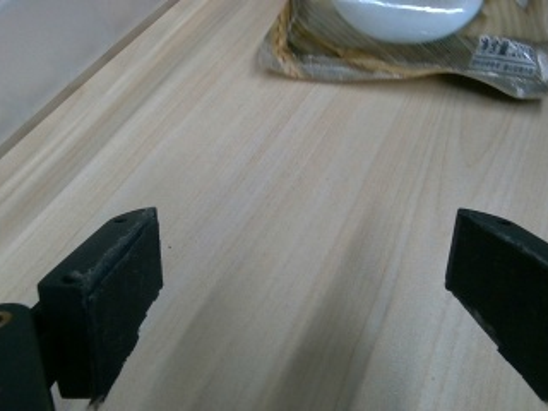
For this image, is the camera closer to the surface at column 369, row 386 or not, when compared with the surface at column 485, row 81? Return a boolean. True
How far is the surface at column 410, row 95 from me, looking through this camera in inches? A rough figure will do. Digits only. 7
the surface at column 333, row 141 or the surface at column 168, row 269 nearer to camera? surface at column 168, row 269
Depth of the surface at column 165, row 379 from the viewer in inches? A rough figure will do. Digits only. 5
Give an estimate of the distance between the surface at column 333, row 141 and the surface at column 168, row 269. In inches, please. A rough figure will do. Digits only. 3
